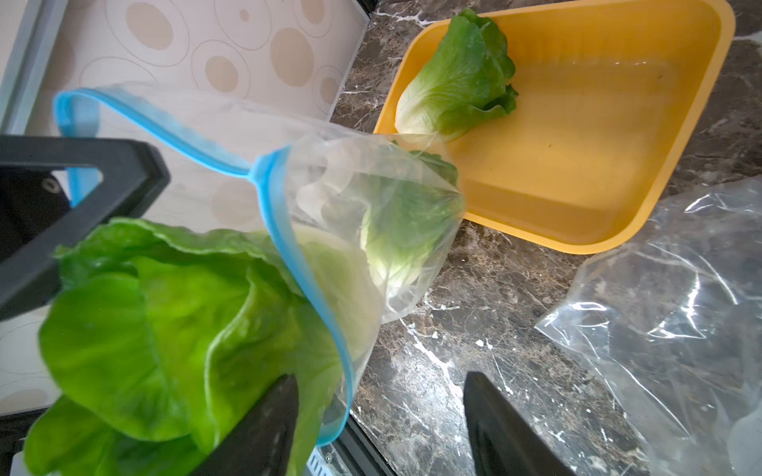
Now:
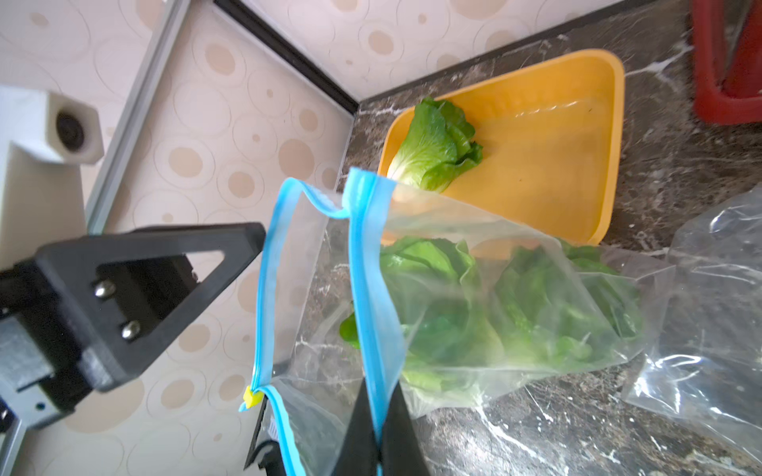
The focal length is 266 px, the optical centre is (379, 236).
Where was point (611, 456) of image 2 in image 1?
[558, 435]
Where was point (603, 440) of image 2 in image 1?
[556, 420]
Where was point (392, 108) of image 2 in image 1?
[418, 17]
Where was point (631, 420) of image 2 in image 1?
[588, 411]
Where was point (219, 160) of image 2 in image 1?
[194, 35]
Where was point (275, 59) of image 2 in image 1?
out of view
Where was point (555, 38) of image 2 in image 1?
out of view
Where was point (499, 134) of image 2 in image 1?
[540, 82]
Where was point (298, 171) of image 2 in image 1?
[293, 73]
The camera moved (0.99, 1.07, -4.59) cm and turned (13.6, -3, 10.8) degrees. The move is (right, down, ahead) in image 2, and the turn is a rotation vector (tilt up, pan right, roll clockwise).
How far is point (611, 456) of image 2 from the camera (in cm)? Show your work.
Same point in image 1: (558, 435)
Lens distortion: small, but non-square pixels can throw off triangulation
Estimated depth ≈ 27.2 cm
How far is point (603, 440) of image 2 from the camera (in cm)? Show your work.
Same point in image 1: (556, 420)
Lens distortion: small, but non-square pixels can throw off triangulation
Estimated depth ≈ 27.8 cm
